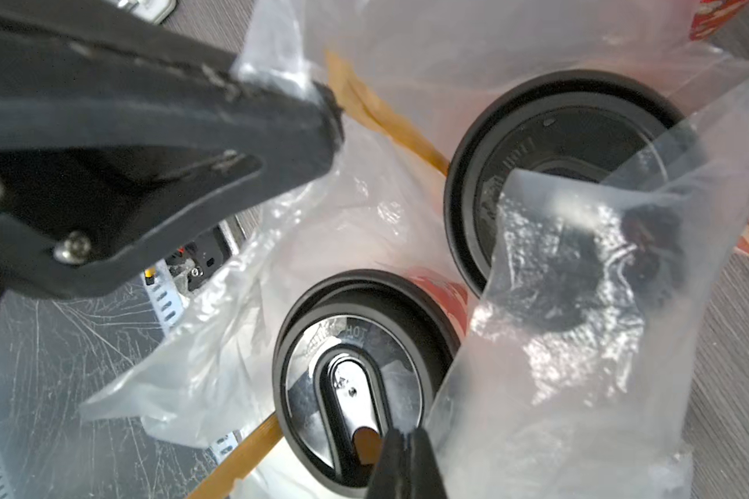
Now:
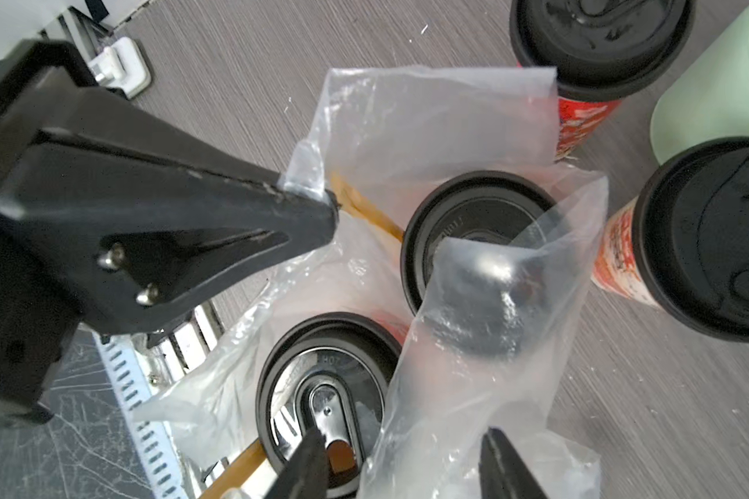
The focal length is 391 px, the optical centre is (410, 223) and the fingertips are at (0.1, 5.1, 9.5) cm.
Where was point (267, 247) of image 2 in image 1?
[234, 178]
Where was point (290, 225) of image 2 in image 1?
[256, 140]
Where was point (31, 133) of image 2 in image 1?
out of view
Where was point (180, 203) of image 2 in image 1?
[52, 97]
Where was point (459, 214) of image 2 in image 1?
[531, 134]
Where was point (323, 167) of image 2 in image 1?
[301, 33]
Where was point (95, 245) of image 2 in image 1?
out of view
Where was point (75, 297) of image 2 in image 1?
out of view
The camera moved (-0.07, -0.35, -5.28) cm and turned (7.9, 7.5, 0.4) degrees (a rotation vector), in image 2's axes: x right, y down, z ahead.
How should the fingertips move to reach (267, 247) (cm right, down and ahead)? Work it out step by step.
In image 1: (234, 178)
Lens distortion: small
Without the rotation = (234, 178) rotated by (-7.9, -7.5, -0.4) degrees = (169, 232)
Shift in x = 169 − 267 = -98 px
Pixels from centre = 169 − 410 = -241 px
Depth = (focal length × move right − pixels from centre × move ahead) / shift = (391 × (-0.07) − (-241) × (-5.28)) / (-98) = (-27.37 − 1272.48) / (-98) = -1299.85 / (-98) = 13.3 cm
Right of the camera = (x − centre x) × depth / focal length = (267 − 410) × 13.3 / 391 = -4.9 cm
Down from the camera = (y − centre y) × depth / focal length = (247 − 223) × 13.3 / 391 = 0.8 cm
From the fingertips = (right, down, depth) − fingertips = (-4.9, 0.8, 13.3) − (0.1, 5.1, 9.5) = (-5.0, -4.3, 3.8) cm
Between the fingers? no
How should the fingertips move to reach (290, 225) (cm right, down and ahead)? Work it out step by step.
In image 1: (256, 140)
Lens distortion: small
Without the rotation = (256, 140) rotated by (-7.9, -7.5, -0.4) degrees = (197, 193)
Shift in x = 197 − 290 = -93 px
Pixels from centre = 197 − 410 = -213 px
Depth = (focal length × move right − pixels from centre × move ahead) / shift = (391 × (-0.07) − (-213) × (-5.28)) / (-93) = (-27.37 − 1124.64) / (-93) = -1152.01 / (-93) = 12.4 cm
Right of the camera = (x − centre x) × depth / focal length = (290 − 410) × 12.4 / 391 = -3.8 cm
Down from the camera = (y − centre y) × depth / focal length = (225 − 223) × 12.4 / 391 = 0.1 cm
From the fingertips = (right, down, depth) − fingertips = (-3.8, 0.1, 12.4) − (0.1, 5.1, 9.5) = (-3.9, -5.0, 2.9) cm
Between the fingers? no
